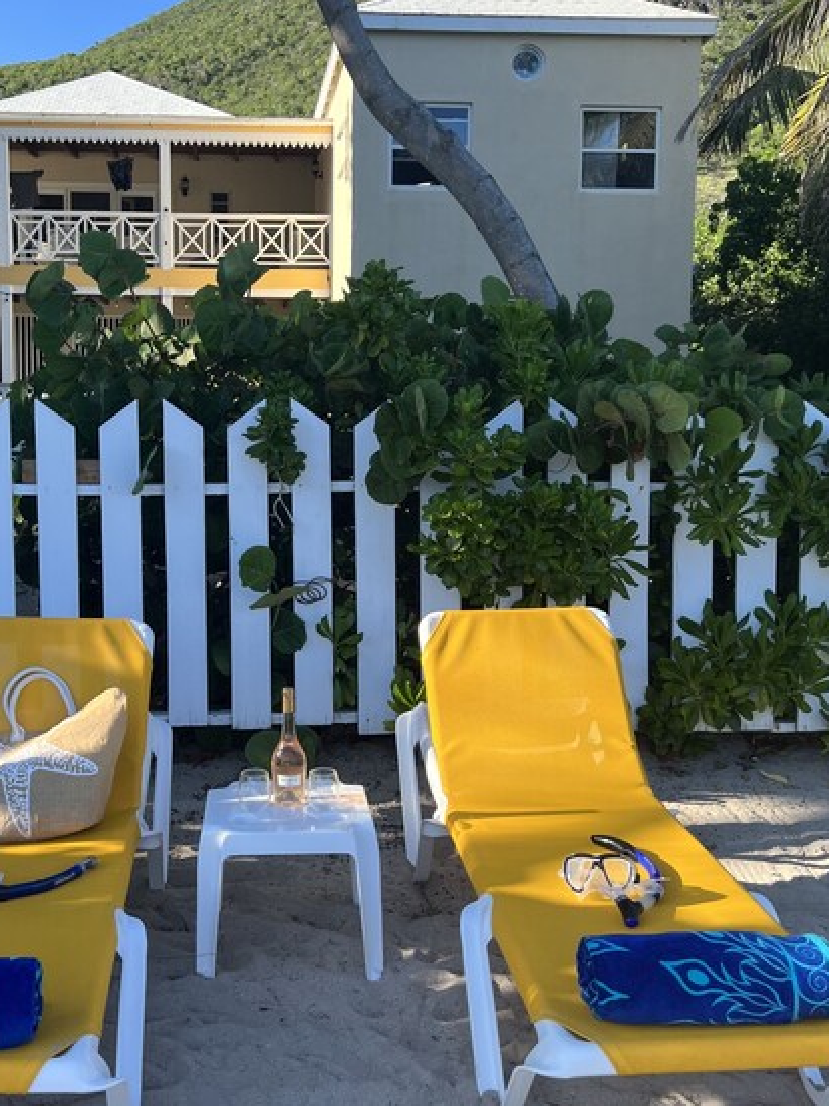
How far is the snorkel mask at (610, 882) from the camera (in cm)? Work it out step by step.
Edges: (570, 854), (653, 908)
True size ≈ 24.3 cm
Apparent size = √((653 - 570)² + (908 - 854)²) = 99 px
Focal length ≈ 1170 px
Distance from the camera = focal length × true size / apparent size = 1170 × 24.3 / 99 = 287.2 cm
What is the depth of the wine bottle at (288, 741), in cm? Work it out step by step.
Edges: (288, 687), (288, 804)
True size ≈ 33.4 cm
Apparent size = 804 - 687 = 117 px
Distance from the camera = focal length × true size / apparent size = 1170 × 33.4 / 117 = 334.0 cm
